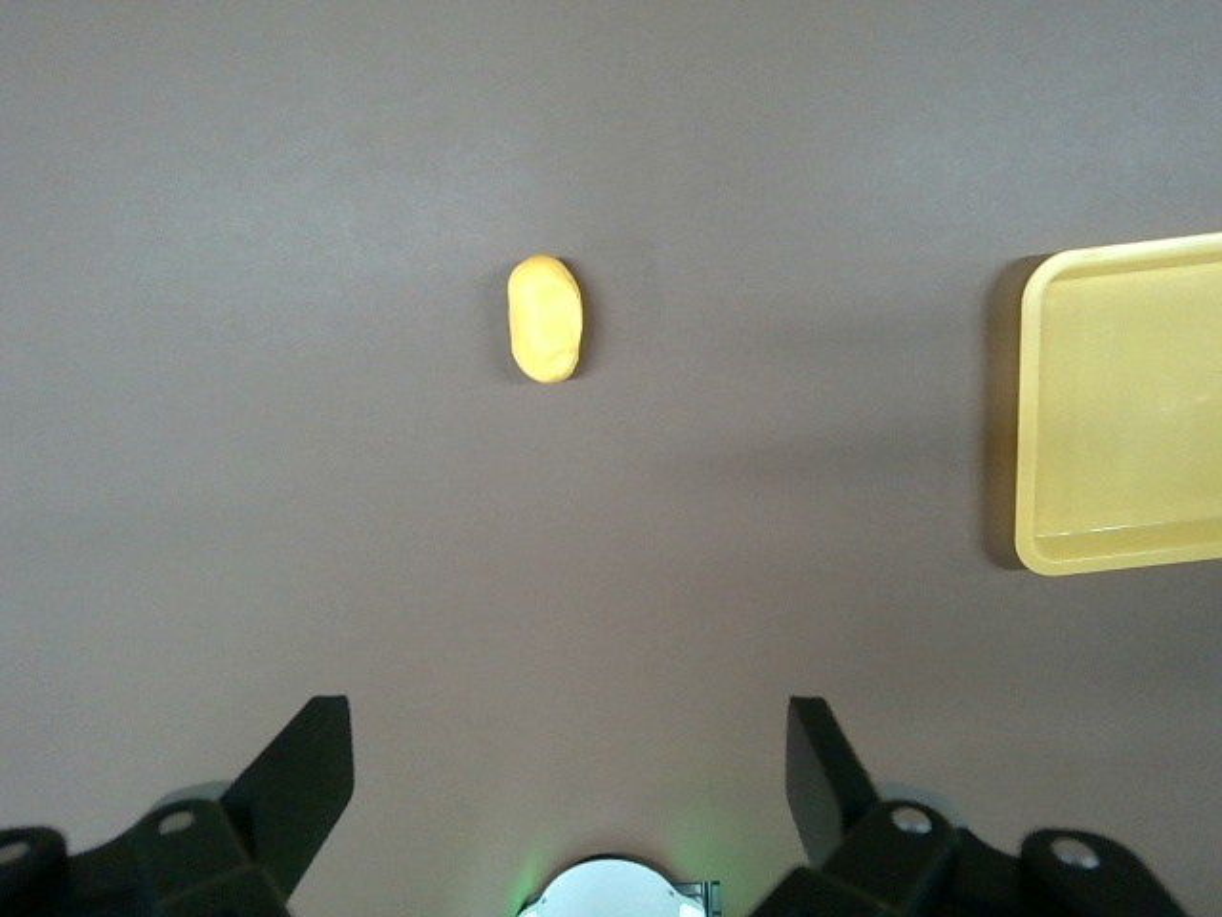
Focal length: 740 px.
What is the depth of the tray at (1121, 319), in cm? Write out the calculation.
True span ≈ 26.2 cm
Edge pixels: (1118, 245), (1118, 568)
Span in pixels = 568 - 245 = 323 px
Distance from the camera = focal length * true span / span in pixels = 740 * 26.2 / 323 = 60.0 cm
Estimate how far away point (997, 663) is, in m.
0.66
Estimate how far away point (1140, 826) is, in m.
0.69
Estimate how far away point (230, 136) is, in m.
0.55
